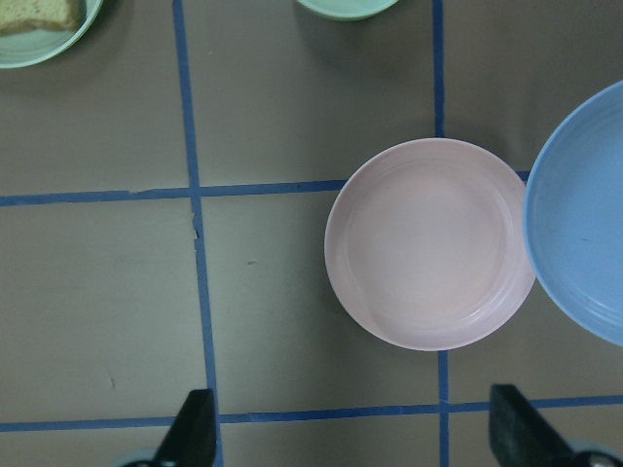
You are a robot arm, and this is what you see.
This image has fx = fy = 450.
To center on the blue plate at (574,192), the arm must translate right.
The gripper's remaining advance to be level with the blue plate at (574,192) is 25.4 centimetres.
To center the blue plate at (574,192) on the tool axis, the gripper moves 21.9 centimetres to the right and 6.8 centimetres up.
